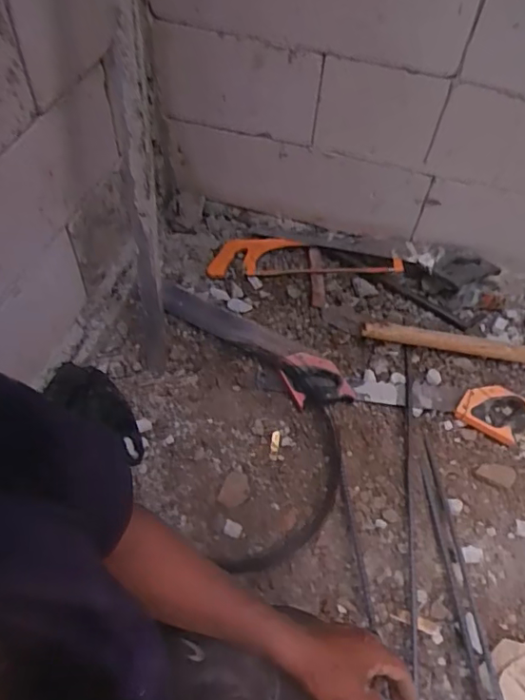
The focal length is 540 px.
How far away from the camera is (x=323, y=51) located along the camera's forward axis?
1.00 metres

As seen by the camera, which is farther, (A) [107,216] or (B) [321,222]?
(B) [321,222]

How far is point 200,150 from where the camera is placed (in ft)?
4.05

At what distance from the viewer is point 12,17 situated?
723 mm

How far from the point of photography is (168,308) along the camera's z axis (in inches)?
46.75

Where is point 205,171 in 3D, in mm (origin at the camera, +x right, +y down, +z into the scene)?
(-132, -417, 1271)

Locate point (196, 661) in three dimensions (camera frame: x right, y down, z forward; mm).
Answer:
(-66, 310, 541)

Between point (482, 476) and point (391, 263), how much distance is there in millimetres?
499

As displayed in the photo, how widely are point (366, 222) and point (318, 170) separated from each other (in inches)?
6.42

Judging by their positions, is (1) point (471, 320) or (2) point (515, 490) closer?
(2) point (515, 490)

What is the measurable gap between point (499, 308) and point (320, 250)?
42.0 cm

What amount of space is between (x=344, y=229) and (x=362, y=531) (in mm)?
689

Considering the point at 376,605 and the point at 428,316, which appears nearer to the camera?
the point at 376,605

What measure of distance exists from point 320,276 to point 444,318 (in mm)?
290

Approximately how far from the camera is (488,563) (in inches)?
35.70

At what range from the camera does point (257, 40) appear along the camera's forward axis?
1009 mm

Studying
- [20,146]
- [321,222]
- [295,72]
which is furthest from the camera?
[321,222]

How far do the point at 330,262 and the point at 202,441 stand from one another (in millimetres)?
533

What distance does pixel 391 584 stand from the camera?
2.871ft

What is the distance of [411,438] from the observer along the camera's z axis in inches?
40.50

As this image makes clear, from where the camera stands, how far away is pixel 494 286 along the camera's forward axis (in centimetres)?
120.5

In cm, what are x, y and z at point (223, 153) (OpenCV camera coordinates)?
(-8.7, -44.2, 122.3)

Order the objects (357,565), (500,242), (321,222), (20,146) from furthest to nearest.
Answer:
(321,222) → (500,242) → (357,565) → (20,146)
